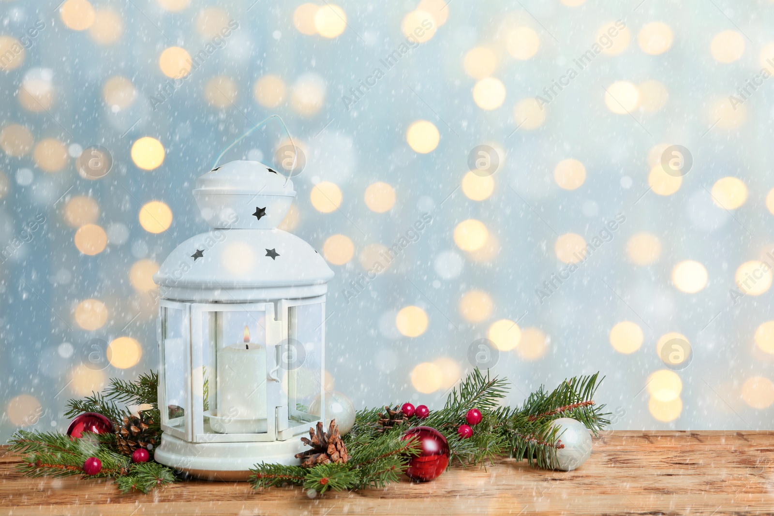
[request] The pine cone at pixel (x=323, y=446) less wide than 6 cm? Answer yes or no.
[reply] yes
